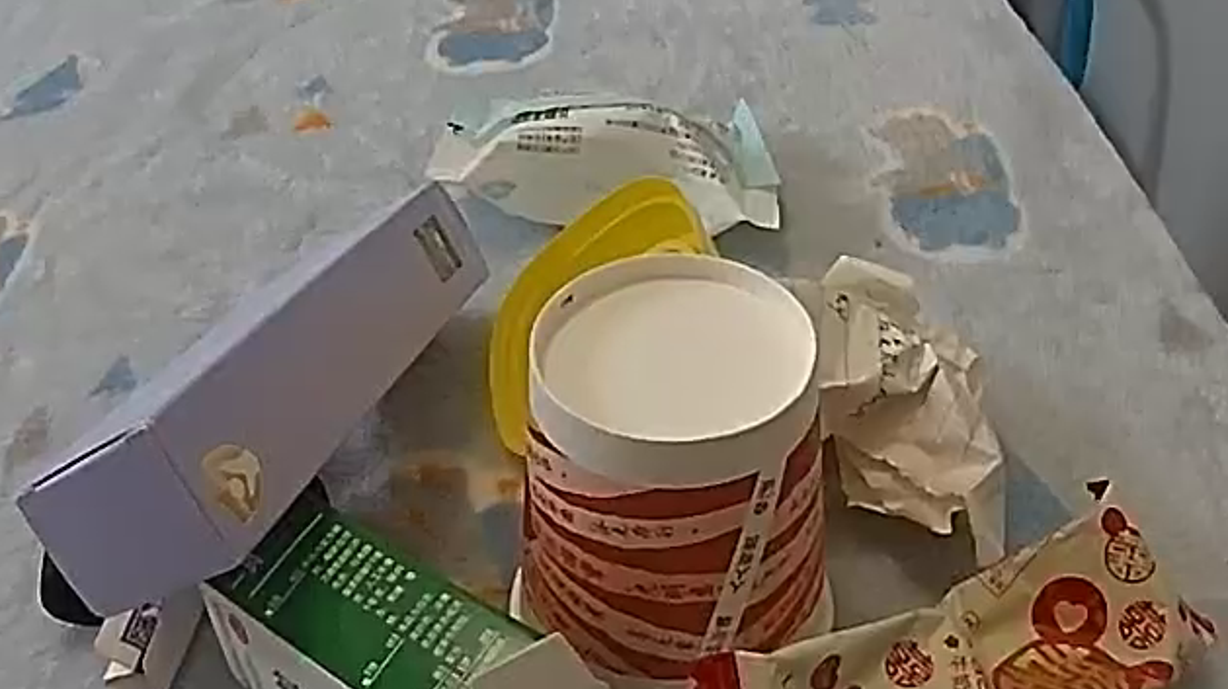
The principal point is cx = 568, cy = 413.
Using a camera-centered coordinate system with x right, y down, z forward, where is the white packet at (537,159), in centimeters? [-1.4, -8.5, 35.9]
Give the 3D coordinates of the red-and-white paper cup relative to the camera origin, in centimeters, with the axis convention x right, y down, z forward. [1.6, 0.2, 20.1]
